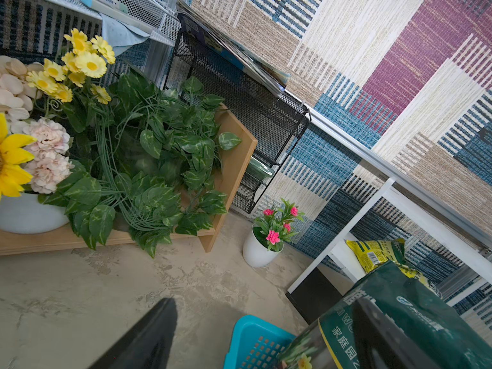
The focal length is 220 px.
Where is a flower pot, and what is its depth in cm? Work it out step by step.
Pixel: (258, 257)
Endpoints: (245, 241), (268, 263)
Size in pixels = √((268 − 245)² + (263 − 241)²) = 32 px
Physical size ≈ 8.2 cm
Distance from the camera = focal length × physical size / size in pixels = 220 × 8.2 / 32 = 56.4 cm
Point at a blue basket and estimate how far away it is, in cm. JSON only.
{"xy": [258, 339], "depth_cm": 33.9}
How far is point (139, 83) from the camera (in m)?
0.372
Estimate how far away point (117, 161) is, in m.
0.315
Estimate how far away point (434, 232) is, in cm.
38.3
